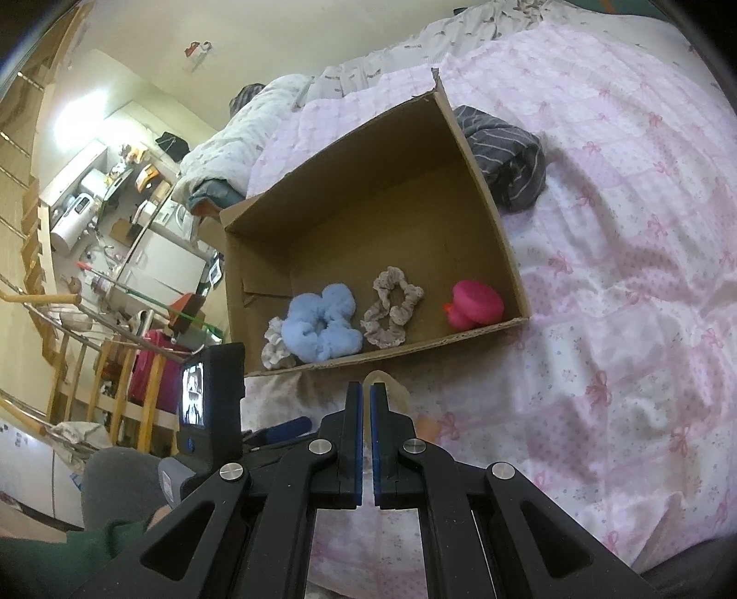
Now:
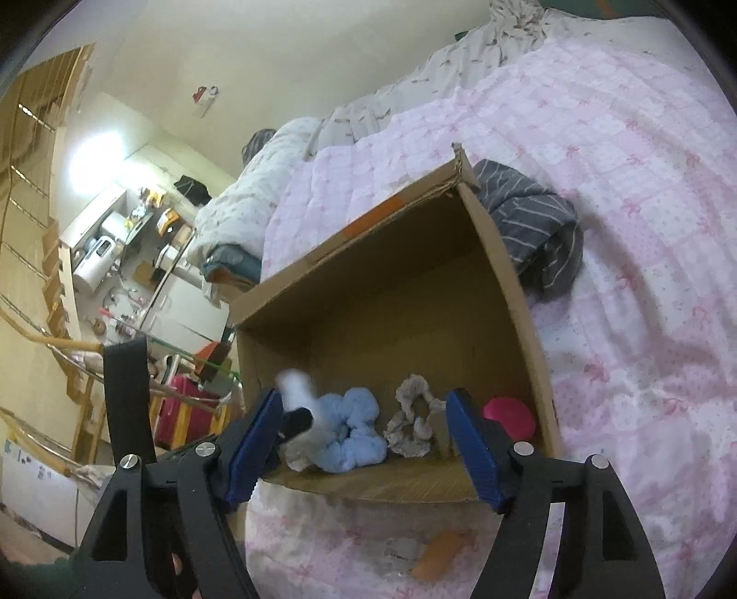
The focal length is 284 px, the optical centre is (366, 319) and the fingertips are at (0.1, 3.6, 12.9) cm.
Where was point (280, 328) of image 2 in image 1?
[264, 231]
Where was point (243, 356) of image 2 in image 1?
[229, 259]
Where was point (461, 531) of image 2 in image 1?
[439, 417]
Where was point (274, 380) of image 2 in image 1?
[256, 281]
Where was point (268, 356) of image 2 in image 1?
[252, 258]
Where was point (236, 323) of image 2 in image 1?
[224, 229]
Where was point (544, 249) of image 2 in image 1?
[509, 166]
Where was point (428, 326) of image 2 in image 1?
[405, 226]
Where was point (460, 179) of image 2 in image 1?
[436, 89]
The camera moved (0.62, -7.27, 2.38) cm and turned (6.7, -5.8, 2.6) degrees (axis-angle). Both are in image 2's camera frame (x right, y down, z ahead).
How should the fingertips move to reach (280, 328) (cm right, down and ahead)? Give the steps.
Same point in image 1: (264, 231)
Lens distortion: too large to triangulate
Depth by eye ≈ 33.2 cm
Right of the camera ≈ -10.3 cm
Down from the camera ≈ 1.0 cm
Offset = (right, down, depth) − fingertips = (-10.3, 1.0, 33.2) − (0.1, 3.6, 12.9) = (-10.4, -2.6, 20.3) cm
Between the fingers? no
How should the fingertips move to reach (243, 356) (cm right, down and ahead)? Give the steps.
Same point in image 1: (229, 259)
Lens distortion: too large to triangulate
Depth by eye ≈ 29.6 cm
Right of the camera ≈ -13.8 cm
Down from the camera ≈ 4.2 cm
Offset = (right, down, depth) − fingertips = (-13.8, 4.2, 29.6) − (0.1, 3.6, 12.9) = (-13.9, 0.6, 16.7) cm
Between the fingers? no
